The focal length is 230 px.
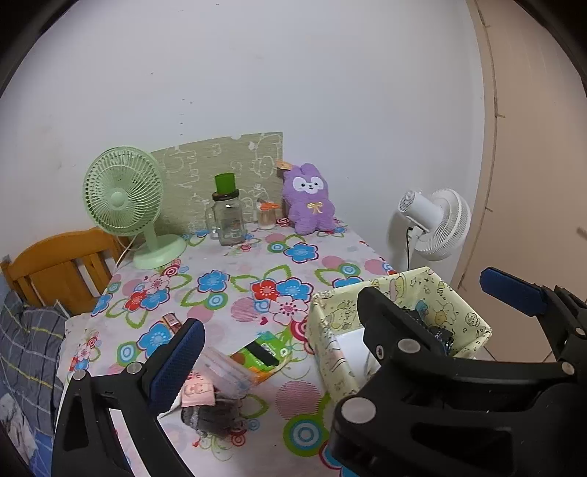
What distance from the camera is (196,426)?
0.597ft

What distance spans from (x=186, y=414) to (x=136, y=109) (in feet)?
2.417

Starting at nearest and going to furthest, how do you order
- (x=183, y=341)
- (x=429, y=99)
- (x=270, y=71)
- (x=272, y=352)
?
(x=183, y=341) → (x=272, y=352) → (x=270, y=71) → (x=429, y=99)

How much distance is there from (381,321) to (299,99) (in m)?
0.694

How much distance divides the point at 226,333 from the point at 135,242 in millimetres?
542

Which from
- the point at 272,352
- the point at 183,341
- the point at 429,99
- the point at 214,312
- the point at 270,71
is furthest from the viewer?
the point at 429,99

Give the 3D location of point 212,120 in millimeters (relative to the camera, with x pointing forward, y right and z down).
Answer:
(531, -240, -388)

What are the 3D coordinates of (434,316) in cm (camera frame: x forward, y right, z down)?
(28.5, 20.8, 9.0)

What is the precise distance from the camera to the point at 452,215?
62.9 cm

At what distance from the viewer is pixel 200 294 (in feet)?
1.381

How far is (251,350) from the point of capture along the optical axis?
0.286m

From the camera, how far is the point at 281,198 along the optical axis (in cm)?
71.3

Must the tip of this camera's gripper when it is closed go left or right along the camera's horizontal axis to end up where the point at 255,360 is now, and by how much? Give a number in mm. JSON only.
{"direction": "left", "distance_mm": 53}

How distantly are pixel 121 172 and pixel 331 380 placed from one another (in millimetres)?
521

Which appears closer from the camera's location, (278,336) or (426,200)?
(278,336)

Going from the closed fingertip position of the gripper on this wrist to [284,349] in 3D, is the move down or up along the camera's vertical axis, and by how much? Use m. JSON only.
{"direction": "down", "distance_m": 0.091}

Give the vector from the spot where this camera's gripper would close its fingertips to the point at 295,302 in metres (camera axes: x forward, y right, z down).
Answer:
(0.268, -0.001, 0.047)

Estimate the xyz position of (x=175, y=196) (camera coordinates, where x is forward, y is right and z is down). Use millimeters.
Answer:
(608, -370, -184)

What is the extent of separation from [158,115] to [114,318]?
0.548 metres

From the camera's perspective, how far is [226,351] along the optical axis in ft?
1.008

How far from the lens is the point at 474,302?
1.009 m

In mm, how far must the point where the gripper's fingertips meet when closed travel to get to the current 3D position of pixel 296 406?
182

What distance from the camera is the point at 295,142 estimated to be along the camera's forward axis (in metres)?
0.633

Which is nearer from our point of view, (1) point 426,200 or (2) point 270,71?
(2) point 270,71

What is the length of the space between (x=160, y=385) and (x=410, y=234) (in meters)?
0.834

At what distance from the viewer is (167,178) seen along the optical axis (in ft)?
1.878

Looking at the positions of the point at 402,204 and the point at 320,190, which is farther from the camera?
the point at 402,204
